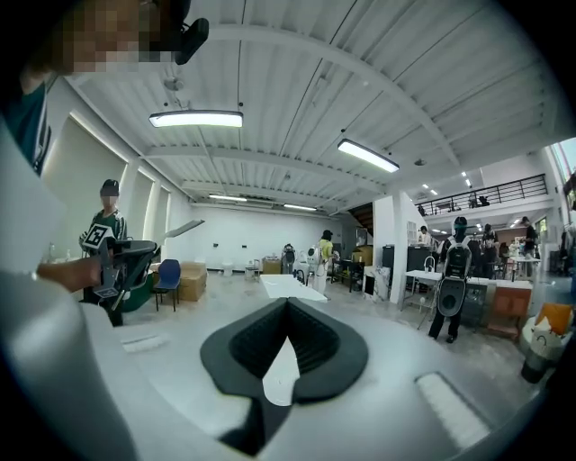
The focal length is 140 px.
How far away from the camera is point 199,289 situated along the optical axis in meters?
2.35

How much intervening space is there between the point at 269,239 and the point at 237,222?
4.371 ft

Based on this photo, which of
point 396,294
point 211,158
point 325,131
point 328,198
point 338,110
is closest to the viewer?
point 338,110

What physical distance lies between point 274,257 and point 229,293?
2238 mm

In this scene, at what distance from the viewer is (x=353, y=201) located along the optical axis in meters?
4.11

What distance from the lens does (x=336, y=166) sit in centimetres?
254.9

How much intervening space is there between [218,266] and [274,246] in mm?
2194

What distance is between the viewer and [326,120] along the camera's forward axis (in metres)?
1.46

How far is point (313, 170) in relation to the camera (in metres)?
2.54

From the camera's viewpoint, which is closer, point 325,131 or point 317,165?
point 325,131

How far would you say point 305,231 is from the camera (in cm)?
524.7

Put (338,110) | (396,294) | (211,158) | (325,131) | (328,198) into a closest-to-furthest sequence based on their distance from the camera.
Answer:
(338,110) → (325,131) → (211,158) → (396,294) → (328,198)

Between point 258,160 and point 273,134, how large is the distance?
57.8 cm

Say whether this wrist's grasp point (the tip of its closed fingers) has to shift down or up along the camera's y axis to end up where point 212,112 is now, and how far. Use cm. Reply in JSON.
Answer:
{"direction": "up", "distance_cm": 125.4}

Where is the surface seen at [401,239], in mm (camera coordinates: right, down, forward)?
(2526, 243, 2542)

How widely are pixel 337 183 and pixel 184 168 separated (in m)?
3.83

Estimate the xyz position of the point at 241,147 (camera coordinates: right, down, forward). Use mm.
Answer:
(-824, -1423, 2090)

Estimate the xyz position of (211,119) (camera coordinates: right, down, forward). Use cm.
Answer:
(-83.4, -117.4, 110.2)

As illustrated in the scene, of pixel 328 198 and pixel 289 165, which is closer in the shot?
pixel 289 165

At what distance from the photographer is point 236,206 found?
4601 millimetres

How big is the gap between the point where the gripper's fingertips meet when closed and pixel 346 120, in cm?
209.1

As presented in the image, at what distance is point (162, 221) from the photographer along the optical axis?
3.01 meters

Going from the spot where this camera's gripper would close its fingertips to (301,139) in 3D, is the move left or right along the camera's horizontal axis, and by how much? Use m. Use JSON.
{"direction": "right", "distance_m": 0.204}

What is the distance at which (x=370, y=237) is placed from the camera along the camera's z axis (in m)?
4.66

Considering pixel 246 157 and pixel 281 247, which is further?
pixel 281 247

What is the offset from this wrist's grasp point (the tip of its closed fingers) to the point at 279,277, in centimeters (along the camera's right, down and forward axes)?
(-18.9, 93.5, 256.4)

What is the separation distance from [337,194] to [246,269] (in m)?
3.65
